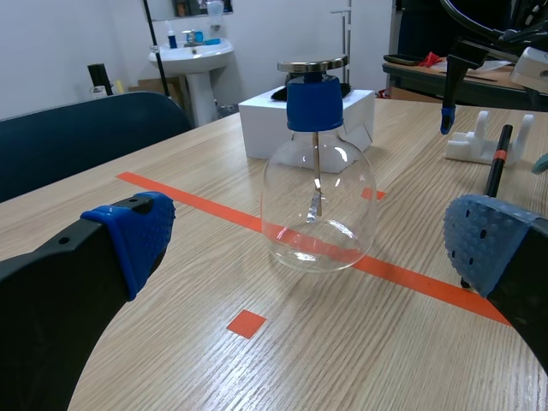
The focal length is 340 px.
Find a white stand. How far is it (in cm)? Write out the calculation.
Position in the image: (204, 110)
Opposite edges: (191, 100), (213, 96)
Size in the image = sqrt((213 - 191)^2 + (100 - 96)^2) = 22 px
Real size ≈ 15.7 cm
Distance from the camera = focal length * real size / size in the image = 340 * 15.7 / 22 = 242.6 cm
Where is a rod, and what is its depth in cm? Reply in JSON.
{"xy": [152, 36], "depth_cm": 194.0}
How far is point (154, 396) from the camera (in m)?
0.19
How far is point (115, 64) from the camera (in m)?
1.96
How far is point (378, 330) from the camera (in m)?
0.22
